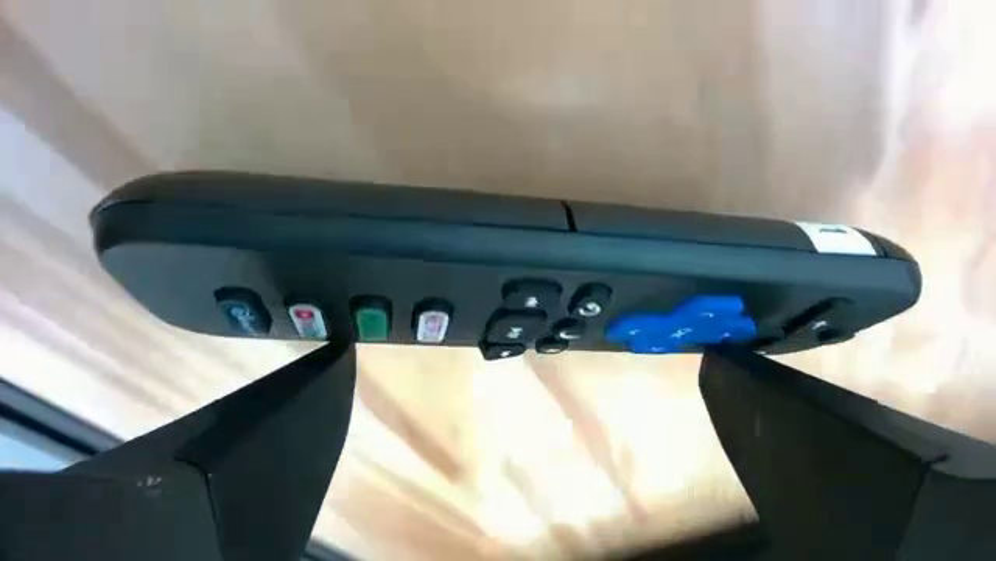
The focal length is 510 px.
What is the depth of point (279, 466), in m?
0.074
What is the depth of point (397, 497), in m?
0.158
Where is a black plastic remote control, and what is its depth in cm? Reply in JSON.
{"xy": [498, 267], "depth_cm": 7.0}
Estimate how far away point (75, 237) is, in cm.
9.3
